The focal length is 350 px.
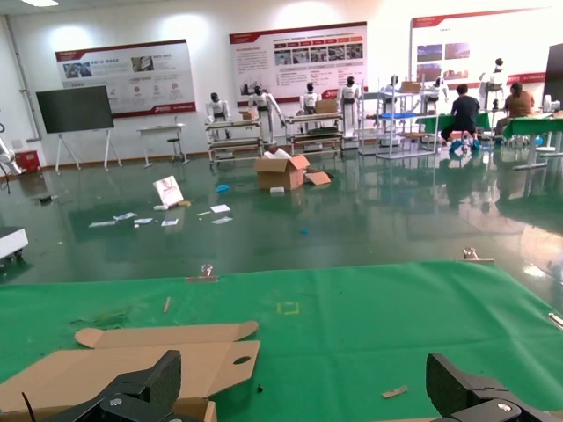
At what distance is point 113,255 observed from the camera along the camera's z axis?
9.734 ft

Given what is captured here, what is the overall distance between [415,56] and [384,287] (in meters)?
6.38

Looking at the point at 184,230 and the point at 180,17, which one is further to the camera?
the point at 180,17

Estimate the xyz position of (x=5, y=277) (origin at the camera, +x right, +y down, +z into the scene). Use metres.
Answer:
(-2.149, 0.497, 2.637)

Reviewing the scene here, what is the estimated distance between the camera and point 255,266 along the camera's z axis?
8.616 ft

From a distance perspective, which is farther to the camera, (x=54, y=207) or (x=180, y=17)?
(x=180, y=17)

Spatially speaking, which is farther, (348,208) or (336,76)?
(336,76)

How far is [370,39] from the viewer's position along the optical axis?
6154mm

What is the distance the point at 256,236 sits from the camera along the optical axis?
10.481ft

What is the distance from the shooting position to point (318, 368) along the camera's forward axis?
478 mm

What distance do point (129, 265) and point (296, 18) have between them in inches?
210.35

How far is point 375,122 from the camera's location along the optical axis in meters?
6.47

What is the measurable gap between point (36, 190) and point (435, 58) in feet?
22.86

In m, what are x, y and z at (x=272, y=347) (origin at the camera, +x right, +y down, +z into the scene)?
(-0.017, 0.207, 0.528)

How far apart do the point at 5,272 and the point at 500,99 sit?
7.25 metres

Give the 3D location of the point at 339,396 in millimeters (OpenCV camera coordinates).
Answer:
(71, 229, 427)

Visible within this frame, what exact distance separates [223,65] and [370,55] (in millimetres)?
2713

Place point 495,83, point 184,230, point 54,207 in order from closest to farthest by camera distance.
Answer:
point 184,230, point 54,207, point 495,83

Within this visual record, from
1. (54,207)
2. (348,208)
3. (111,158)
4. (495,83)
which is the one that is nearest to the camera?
(348,208)

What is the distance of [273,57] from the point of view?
6323 millimetres

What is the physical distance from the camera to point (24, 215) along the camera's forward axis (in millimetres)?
4231

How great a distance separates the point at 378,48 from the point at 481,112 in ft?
6.96

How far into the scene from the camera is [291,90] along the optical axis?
6498mm
